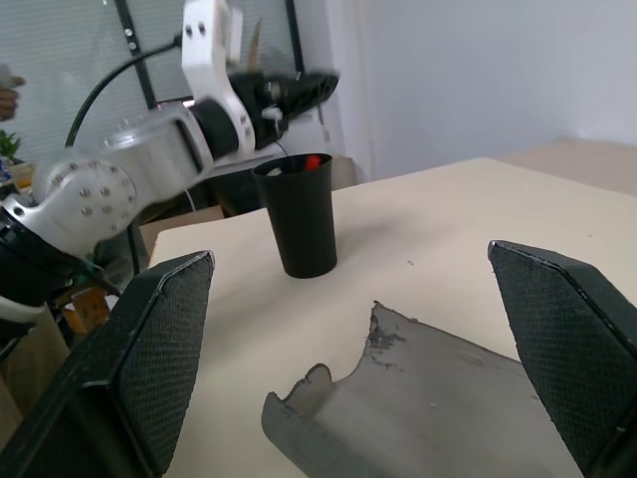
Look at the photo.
1. does the surface at (375,380) sit closer to the lens than the surface at (610,432) does
Return JSON.
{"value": false}
2. depth from camera for the surface at (356,255)
In centimeters, please. Return JSON.
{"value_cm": 43.6}
3. Distance of the surface at (326,225) from the lens? In centimeters, please. Return JSON.
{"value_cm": 39.6}
4. Tell me how much more distant the surface at (422,396) is than the surface at (198,261). In centimeters, please. Return JSON.
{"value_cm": 14.6}
5. Please tell me the depth of the surface at (411,348) as seen from the camera. In centimeters, please. Return JSON.
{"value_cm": 25.4}
6. Determine the distance from the surface at (356,255) to the surface at (422,396). In centimeters, please. Return JSON.
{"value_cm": 21.4}
